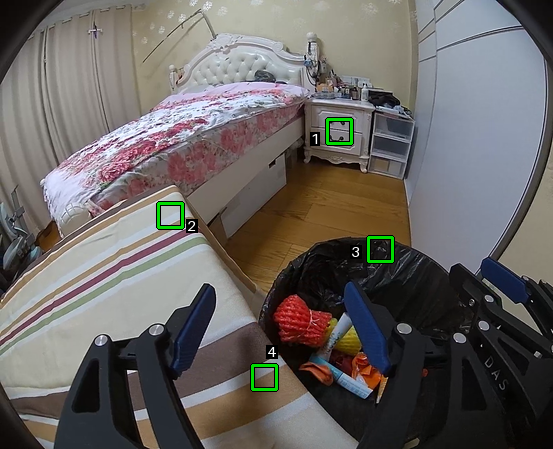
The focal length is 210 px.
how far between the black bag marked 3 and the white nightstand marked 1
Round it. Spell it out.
one hundred forty-four centimetres
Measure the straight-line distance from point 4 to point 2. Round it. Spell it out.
twenty-one centimetres
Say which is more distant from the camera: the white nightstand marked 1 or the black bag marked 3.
the white nightstand
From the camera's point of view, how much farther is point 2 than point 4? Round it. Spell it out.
thirteen centimetres
